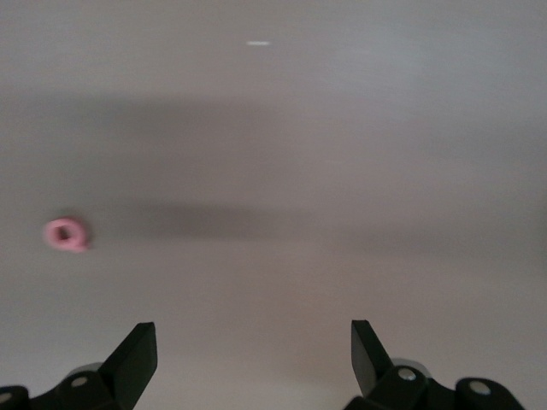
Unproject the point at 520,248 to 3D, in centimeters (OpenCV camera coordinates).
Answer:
(24.6, 4.3, 32.8)

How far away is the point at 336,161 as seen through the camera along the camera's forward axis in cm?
29.8

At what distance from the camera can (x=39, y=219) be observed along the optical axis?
315 millimetres

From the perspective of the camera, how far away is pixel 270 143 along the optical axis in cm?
29.2

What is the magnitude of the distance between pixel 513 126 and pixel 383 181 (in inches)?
4.74

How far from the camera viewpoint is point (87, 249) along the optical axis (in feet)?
1.072

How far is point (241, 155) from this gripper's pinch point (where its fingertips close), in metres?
0.170

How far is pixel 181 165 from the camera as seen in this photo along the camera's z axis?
29.8cm

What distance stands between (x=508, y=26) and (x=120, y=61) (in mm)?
312

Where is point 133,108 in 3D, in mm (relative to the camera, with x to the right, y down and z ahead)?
(-121, -84, 281)

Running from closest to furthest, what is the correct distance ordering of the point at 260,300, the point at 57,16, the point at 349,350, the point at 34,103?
the point at 57,16 < the point at 34,103 < the point at 260,300 < the point at 349,350

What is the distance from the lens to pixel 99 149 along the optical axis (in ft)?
0.961

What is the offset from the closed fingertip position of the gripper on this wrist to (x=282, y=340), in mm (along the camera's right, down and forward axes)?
(18, 88, 201)

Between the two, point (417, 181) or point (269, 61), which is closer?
point (269, 61)

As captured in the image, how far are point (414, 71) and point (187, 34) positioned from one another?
0.187 m

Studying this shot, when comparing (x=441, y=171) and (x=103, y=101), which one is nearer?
(x=103, y=101)

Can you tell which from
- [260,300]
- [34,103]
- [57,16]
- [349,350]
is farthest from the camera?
[349,350]

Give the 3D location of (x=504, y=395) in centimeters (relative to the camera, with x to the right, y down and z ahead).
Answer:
(6.4, 5.3, 9.2)

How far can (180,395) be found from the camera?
39.1 centimetres

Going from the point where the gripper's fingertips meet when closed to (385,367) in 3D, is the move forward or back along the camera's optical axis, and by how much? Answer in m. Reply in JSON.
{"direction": "back", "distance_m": 0.051}

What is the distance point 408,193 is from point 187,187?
20.5 cm

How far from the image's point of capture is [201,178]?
302mm

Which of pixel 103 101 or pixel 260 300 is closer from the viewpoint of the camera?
pixel 103 101

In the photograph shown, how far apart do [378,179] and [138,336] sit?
0.240 meters

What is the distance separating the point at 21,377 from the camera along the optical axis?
38.1 centimetres

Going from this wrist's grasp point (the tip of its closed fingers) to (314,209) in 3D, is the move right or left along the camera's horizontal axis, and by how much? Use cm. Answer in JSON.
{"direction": "right", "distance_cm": 4.8}

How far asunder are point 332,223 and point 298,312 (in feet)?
0.350
